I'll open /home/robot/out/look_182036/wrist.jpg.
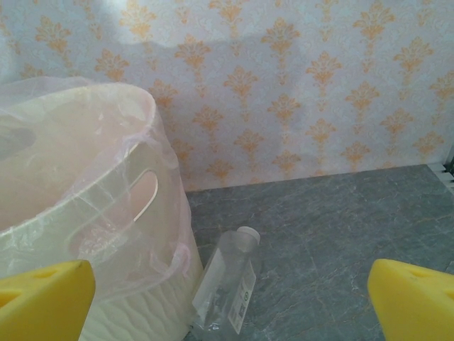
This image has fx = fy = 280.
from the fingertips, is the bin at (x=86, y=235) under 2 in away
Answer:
no
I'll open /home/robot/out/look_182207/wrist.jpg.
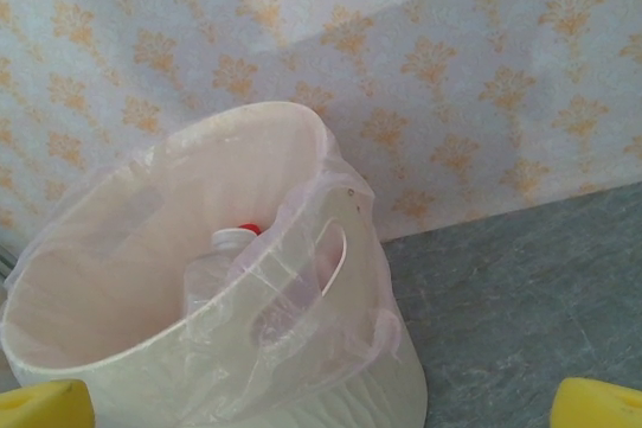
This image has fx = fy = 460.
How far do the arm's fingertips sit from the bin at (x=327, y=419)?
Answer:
~9.1 in
